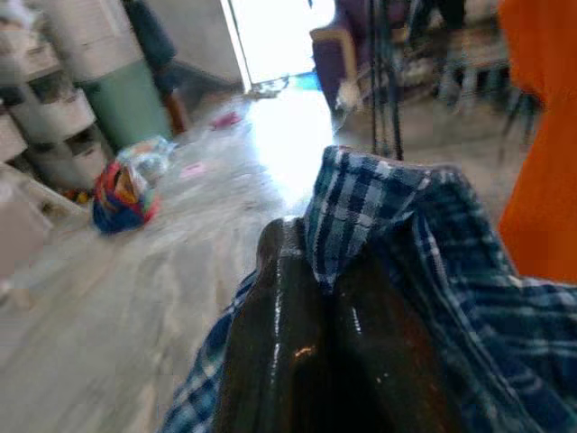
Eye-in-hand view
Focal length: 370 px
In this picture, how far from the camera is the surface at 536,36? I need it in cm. 45.5
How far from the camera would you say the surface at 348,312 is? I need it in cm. 6.4
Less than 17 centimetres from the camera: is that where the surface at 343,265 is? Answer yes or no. yes
